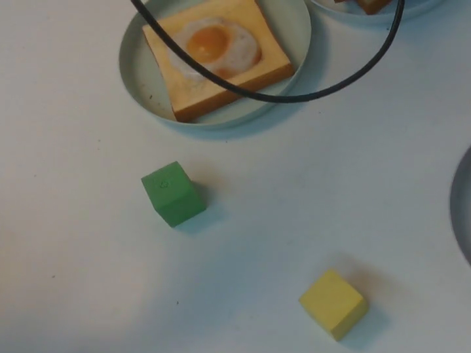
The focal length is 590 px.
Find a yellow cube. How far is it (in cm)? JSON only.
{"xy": [333, 303], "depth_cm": 42.7}
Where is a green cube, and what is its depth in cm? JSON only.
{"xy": [176, 200], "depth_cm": 48.7}
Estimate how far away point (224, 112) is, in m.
0.55
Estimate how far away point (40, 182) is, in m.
0.56
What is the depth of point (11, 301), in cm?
51.6
